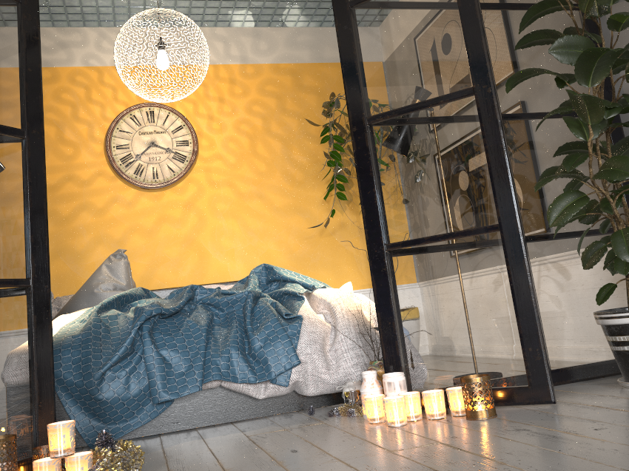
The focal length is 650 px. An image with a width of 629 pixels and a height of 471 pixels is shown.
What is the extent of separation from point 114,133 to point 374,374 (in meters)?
3.39

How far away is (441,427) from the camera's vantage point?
227 centimetres

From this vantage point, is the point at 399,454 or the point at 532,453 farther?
the point at 399,454

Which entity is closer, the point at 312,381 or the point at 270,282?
the point at 312,381

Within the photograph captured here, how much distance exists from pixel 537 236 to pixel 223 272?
2875 mm

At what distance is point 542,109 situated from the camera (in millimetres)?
3102

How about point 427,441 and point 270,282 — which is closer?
point 427,441

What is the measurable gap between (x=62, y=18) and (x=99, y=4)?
376mm

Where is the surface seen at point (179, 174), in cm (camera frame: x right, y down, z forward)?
(-109, -49, 524)

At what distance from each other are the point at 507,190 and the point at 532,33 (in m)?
0.73

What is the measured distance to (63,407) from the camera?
9.29ft

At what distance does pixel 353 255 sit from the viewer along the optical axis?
18.2 feet

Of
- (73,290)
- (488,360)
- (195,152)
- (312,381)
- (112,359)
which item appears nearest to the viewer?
(488,360)

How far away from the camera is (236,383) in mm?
2929

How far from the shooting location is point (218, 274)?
5.24m

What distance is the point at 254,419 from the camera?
3.03 m

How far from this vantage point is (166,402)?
9.28 ft

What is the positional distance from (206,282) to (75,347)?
93.9 inches

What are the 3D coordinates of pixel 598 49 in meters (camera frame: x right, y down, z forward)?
(0.97, -0.64, 2.21)

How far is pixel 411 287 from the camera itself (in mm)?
2680

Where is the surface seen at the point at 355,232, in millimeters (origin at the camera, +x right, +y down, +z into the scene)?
(349, -28, 5594)

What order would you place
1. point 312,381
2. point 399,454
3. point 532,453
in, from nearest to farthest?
1. point 532,453
2. point 399,454
3. point 312,381

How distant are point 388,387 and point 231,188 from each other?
3140 millimetres
